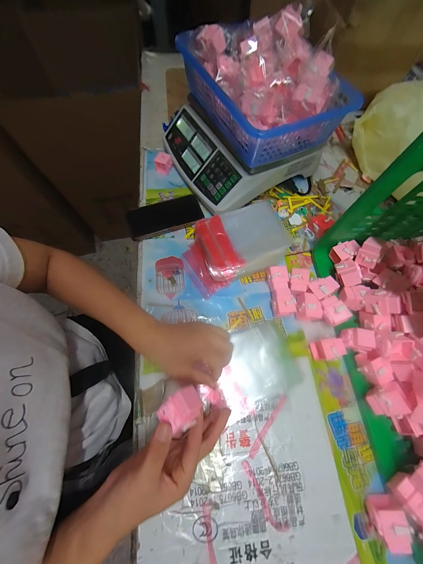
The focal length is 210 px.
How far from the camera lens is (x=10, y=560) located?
0.181m

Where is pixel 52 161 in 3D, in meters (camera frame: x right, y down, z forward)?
(-0.596, -0.453, 0.774)

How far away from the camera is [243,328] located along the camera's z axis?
0.384 metres

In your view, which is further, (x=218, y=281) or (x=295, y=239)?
(x=295, y=239)

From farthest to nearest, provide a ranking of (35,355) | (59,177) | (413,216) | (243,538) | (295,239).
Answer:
(59,177) → (295,239) → (413,216) → (243,538) → (35,355)

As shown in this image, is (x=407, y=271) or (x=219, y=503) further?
(x=407, y=271)

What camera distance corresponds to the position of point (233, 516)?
0.950ft

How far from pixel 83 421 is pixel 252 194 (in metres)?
0.507

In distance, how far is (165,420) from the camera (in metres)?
0.230

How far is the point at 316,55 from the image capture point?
32.3 cm

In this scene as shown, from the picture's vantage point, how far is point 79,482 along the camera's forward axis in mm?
291

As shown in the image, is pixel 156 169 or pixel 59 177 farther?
pixel 59 177

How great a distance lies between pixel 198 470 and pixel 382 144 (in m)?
0.711

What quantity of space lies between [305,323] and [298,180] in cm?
34.6

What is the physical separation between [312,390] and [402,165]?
34.5 cm

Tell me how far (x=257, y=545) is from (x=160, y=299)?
0.383 metres

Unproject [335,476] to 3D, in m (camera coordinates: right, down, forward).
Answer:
(0.187, 0.293, 0.310)

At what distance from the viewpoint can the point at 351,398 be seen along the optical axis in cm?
34.7

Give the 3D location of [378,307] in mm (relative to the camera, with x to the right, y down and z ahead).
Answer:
(276, 43, 340)

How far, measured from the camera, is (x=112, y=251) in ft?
4.101

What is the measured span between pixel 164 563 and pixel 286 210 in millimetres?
621

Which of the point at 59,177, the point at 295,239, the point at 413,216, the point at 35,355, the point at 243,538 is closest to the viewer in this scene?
the point at 35,355

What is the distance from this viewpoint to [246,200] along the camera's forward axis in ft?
1.471
